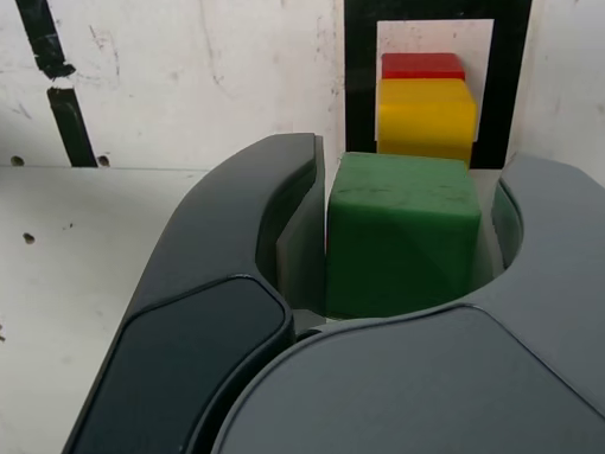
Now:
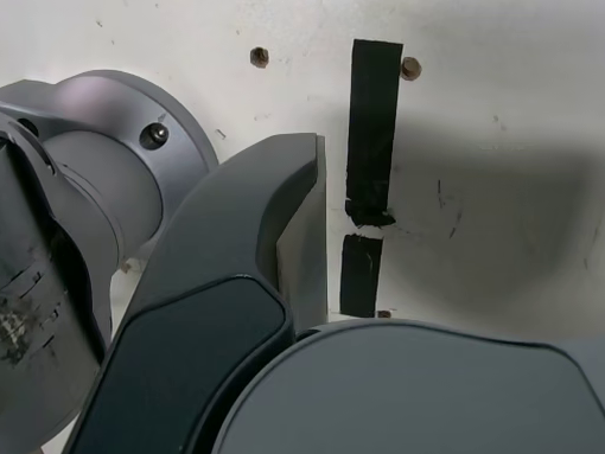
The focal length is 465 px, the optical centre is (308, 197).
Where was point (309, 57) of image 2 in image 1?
out of view
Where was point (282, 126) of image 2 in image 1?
out of view
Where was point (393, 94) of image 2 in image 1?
out of view
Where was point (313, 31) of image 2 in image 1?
out of view
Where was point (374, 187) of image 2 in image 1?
[50, 42]
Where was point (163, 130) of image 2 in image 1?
out of view
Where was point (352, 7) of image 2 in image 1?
out of view
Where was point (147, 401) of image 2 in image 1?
on the gripper
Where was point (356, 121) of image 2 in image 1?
out of view
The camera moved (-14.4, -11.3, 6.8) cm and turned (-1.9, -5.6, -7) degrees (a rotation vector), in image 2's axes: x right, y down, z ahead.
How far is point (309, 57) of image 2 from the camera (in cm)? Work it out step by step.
In image 1: out of view, so can't triangulate
Depth ~ 19.1 cm
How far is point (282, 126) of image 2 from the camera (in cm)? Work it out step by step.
In image 1: out of view, so can't triangulate
Depth ~ 21.0 cm
